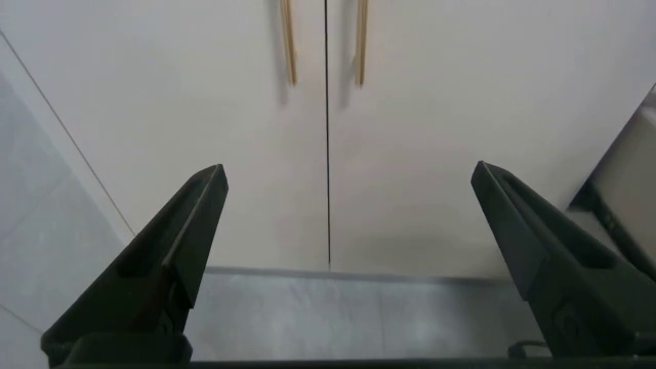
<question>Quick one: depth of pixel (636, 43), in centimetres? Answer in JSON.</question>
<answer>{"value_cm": 36.1}</answer>
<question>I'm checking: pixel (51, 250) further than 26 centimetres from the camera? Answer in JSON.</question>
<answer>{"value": true}</answer>
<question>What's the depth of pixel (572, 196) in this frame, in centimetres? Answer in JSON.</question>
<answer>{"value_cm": 53.2}</answer>
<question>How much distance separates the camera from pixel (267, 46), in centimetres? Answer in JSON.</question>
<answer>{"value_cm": 37.5}</answer>
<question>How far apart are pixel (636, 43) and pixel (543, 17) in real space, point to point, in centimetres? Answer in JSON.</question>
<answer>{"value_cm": 11.5}</answer>
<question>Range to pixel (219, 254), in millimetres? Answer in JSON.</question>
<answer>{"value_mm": 688}</answer>
